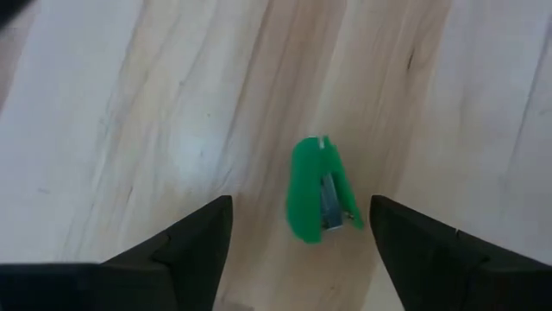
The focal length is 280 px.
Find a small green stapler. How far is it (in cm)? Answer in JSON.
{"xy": [319, 190], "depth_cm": 10.3}
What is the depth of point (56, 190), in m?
0.12
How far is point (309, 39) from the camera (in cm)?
12.2
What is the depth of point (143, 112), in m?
0.12
